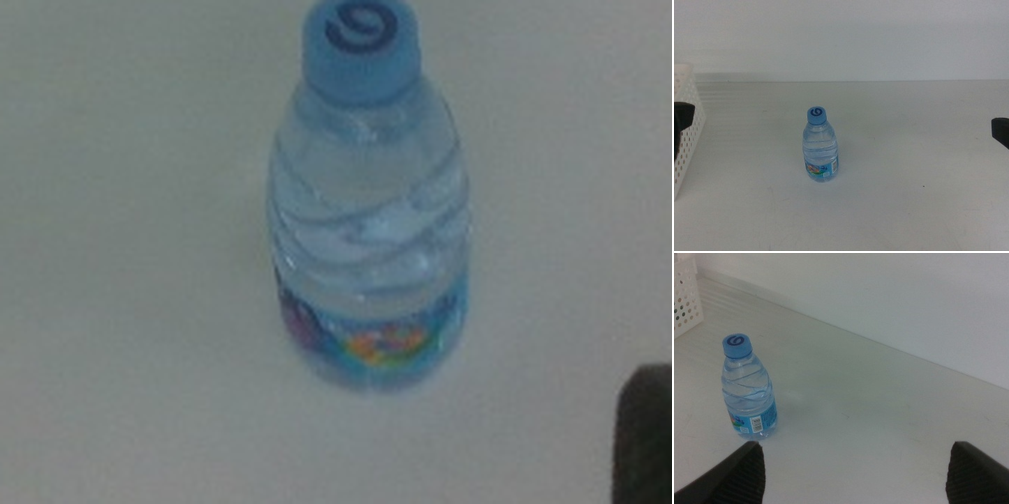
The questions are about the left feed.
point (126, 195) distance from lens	534 mm.
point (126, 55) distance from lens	576 mm.
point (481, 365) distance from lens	483 mm.
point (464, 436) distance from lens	468 mm.
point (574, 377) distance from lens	478 mm.
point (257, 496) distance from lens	460 mm.
